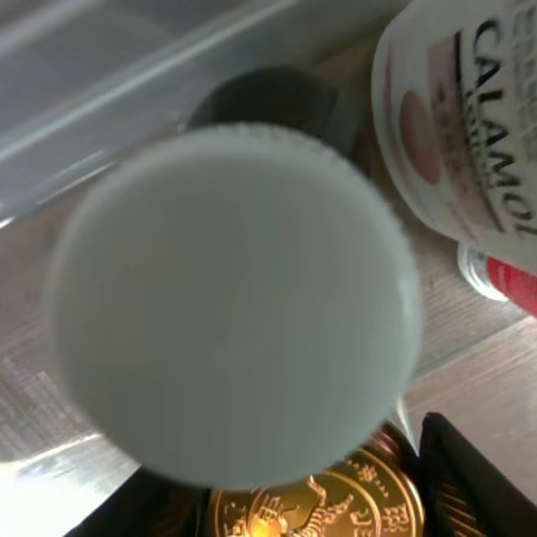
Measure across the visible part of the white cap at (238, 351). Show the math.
True span ≈ 3.3 cm
Opposite edges: (212, 129), (254, 485)
Span in pixels = √((254 - 212)² + (485 - 129)²) = 358 px
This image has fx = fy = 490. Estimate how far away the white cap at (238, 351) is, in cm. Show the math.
Distance = focal length × true span / span in pixels = 490 × 3.3 / 358 = 4.5 cm
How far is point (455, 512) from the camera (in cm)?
7.2
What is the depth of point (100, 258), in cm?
4.2
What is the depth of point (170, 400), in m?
0.046
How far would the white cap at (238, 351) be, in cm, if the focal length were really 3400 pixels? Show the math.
Distance = focal length × true span / span in pixels = 3400 × 3.3 / 358 = 31.3 cm
